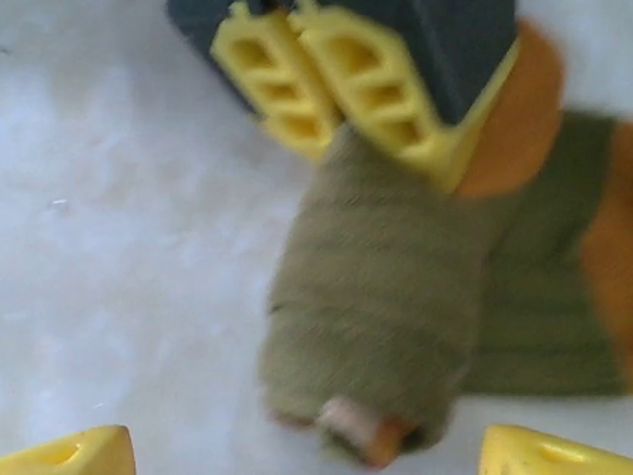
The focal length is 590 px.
| point (312, 448) camera range | 153 millimetres |
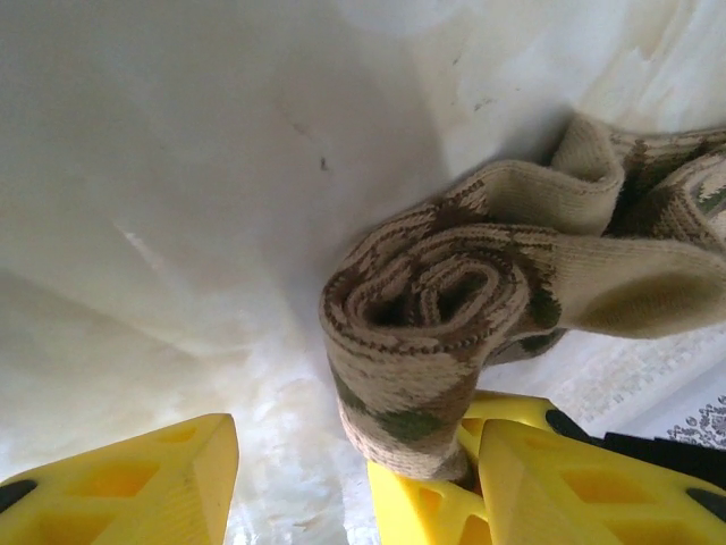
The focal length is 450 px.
| point (140, 452) camera range | 73 millimetres |
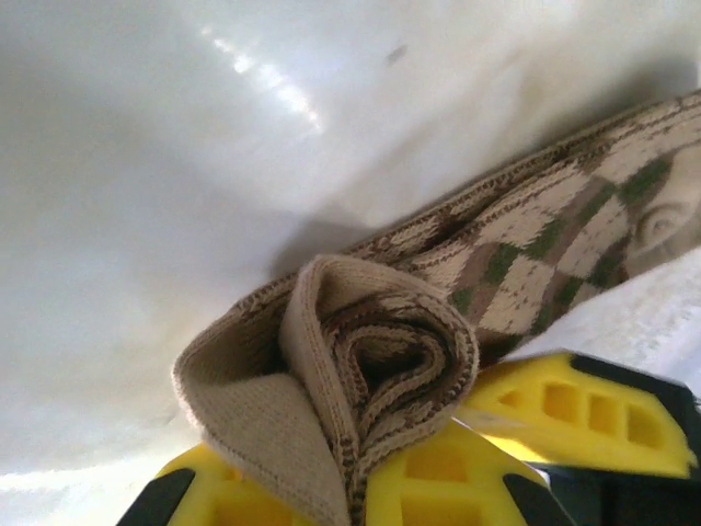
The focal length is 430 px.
| point (251, 366) camera range | 81 millimetres |
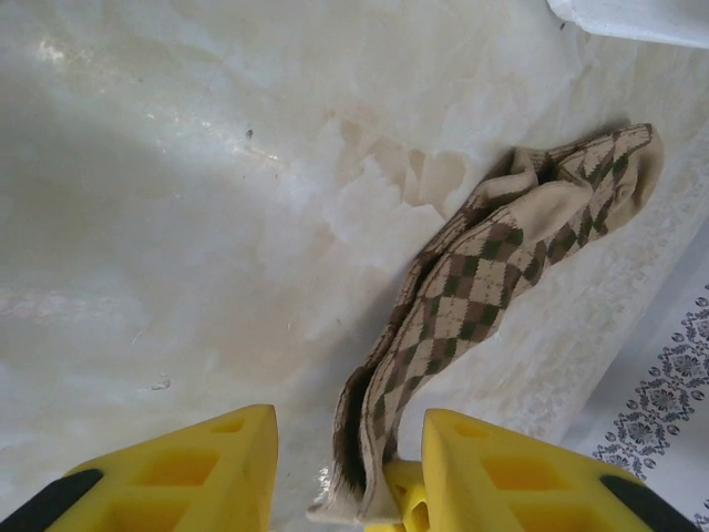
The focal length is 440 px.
| point (531, 450) camera range | 72 millimetres |
